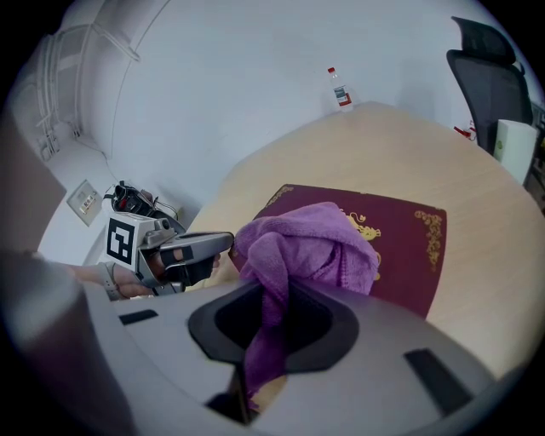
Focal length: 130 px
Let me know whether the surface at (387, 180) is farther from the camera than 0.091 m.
Yes.

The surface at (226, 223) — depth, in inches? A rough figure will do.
15 in.

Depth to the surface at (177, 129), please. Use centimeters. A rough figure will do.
80 cm.

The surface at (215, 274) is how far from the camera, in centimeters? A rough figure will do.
26 cm.

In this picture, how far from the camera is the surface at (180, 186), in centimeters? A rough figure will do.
128 cm.

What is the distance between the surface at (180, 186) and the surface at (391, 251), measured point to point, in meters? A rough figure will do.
1.74 m.

